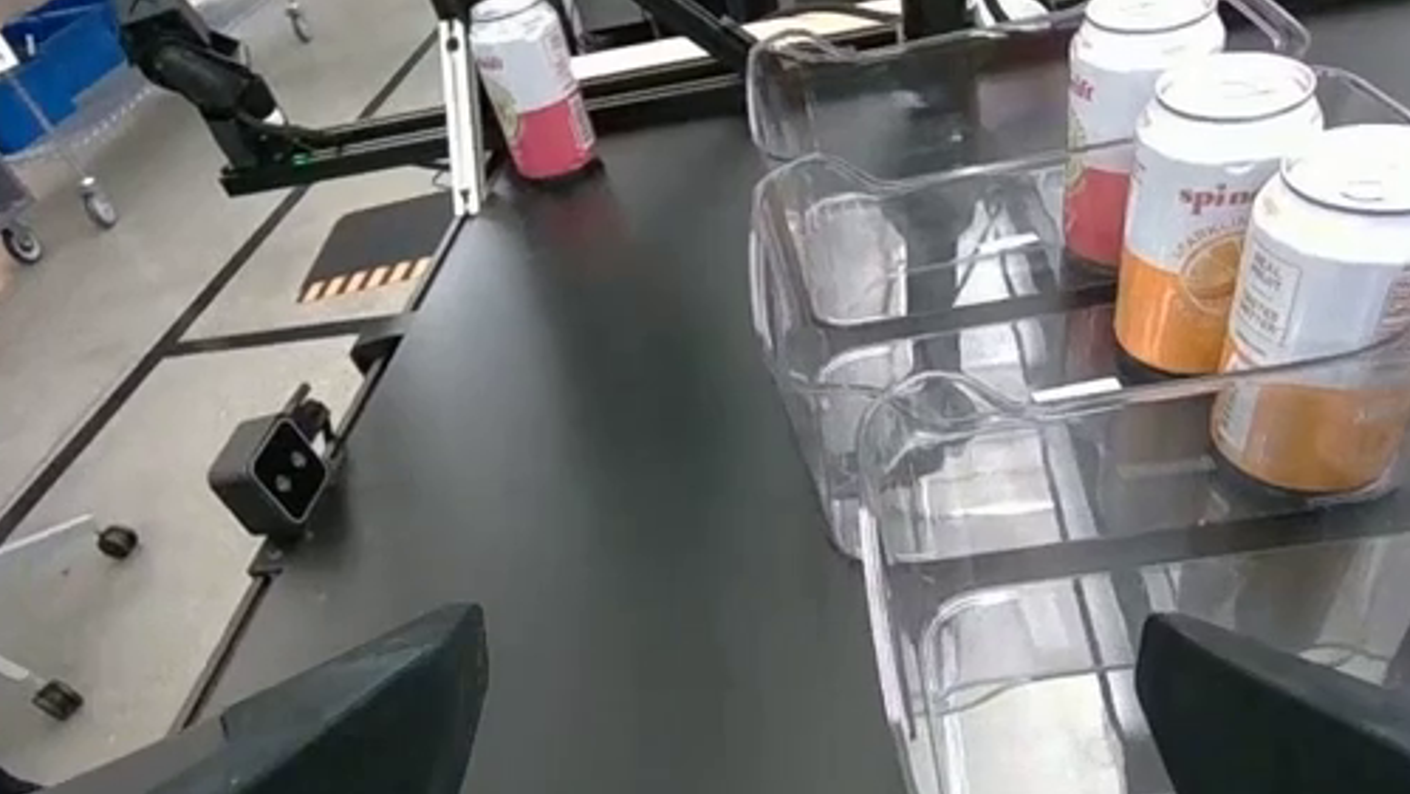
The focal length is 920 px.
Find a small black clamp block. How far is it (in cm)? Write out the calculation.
Pixel: (269, 470)
Opposite edges: (245, 421), (315, 503)
Size in pixels = √((315 - 245)² + (503 - 421)²) = 108 px
Real size ≈ 5.3 cm
Distance = focal length × real size / size in pixels = 920 × 5.3 / 108 = 45.1 cm
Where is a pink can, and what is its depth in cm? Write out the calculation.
Pixel: (515, 35)
Opposite edges: (490, 99), (571, 72)
Size in pixels = √((571 - 490)² + (99 - 72)²) = 85 px
Real size ≈ 6.4 cm
Distance = focal length × real size / size in pixels = 920 × 6.4 / 85 = 69.3 cm
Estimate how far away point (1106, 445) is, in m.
0.35
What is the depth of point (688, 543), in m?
0.41
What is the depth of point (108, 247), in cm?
308.4
